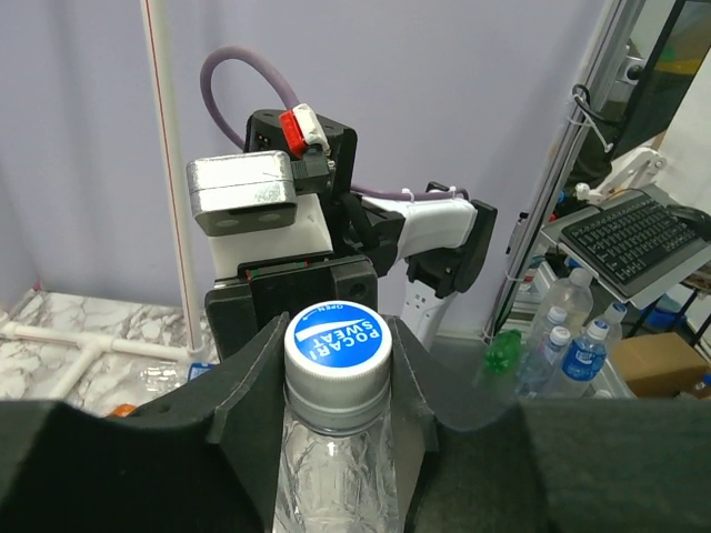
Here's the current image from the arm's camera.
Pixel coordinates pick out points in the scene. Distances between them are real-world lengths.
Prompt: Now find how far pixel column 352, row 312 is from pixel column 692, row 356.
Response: approx. 156.2 centimetres

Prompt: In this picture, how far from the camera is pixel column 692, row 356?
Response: approx. 129.7 centimetres

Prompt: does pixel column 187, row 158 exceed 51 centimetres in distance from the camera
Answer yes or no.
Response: yes

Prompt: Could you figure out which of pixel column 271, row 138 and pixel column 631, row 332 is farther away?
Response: pixel column 631, row 332

